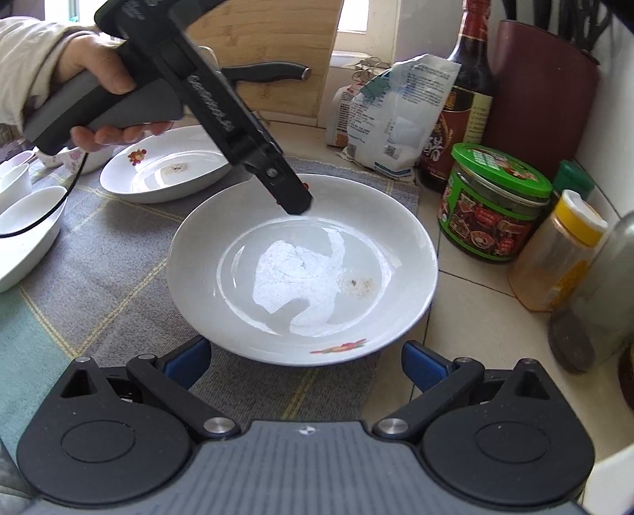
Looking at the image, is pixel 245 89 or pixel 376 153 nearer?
pixel 376 153

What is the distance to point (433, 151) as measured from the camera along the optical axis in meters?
0.286

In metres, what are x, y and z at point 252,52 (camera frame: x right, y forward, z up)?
(-0.075, 0.318, 0.300)

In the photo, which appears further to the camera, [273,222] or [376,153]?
[376,153]

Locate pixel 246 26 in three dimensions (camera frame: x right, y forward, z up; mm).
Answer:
(-86, 304, 349)

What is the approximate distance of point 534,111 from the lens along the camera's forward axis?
0.201 m

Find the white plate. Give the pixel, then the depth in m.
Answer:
(302,269), 0.217 m

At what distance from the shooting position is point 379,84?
0.890ft

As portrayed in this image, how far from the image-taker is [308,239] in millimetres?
238

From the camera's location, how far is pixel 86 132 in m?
0.133

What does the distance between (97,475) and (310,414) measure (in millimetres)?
126

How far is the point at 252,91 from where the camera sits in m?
0.336

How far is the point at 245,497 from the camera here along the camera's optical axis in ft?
0.120

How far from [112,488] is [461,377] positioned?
3.54 inches

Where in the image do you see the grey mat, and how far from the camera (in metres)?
(98, 278), 0.204 metres

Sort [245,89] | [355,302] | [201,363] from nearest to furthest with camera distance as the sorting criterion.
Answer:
[201,363]
[355,302]
[245,89]

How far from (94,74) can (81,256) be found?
178mm

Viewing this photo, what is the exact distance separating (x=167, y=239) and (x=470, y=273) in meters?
0.264

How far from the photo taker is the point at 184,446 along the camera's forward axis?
1.83 inches
